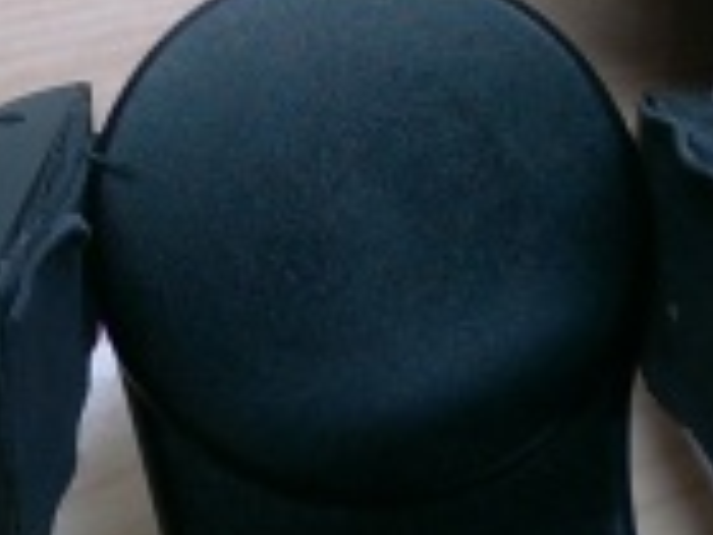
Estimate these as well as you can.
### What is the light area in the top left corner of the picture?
It is a pale surface that looks like wood.

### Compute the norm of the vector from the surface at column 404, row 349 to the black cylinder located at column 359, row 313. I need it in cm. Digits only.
0.4

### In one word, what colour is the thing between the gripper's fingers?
Black

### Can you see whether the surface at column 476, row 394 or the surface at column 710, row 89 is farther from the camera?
surface at column 710, row 89

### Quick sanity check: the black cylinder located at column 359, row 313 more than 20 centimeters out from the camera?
no

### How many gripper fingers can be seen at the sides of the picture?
Two

